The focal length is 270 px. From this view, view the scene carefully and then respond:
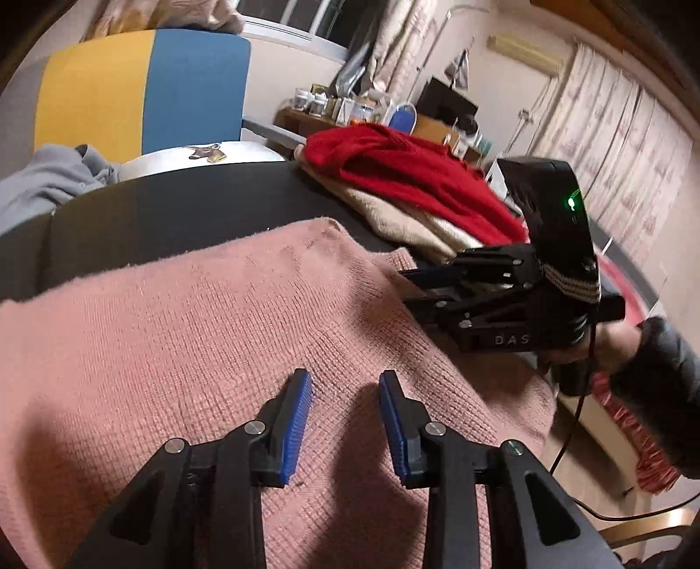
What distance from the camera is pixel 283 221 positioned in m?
0.284

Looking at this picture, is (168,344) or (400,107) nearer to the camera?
(168,344)

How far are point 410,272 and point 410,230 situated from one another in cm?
11.4

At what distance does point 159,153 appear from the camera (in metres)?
0.499

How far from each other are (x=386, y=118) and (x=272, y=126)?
0.829 m

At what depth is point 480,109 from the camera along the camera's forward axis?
2.006 m

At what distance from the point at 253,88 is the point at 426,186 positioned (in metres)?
1.132

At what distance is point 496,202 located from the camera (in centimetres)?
37.2

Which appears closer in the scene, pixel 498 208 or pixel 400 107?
pixel 498 208

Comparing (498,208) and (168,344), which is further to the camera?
(498,208)

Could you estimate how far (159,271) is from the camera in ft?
0.487

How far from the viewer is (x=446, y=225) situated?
0.321 meters

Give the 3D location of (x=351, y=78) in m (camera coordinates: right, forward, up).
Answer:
(0.035, 1.132, 1.290)

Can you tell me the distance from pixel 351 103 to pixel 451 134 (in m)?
1.125

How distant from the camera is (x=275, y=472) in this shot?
0.203 ft

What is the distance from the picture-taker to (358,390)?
129 millimetres

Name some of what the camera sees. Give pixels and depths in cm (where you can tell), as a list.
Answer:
- black table (175, 206): 24.5 cm
- striped chair (145, 88)
- red garment (394, 166): 34.7 cm

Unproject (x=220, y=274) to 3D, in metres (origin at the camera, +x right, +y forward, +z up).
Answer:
(-0.079, 0.159, 0.020)
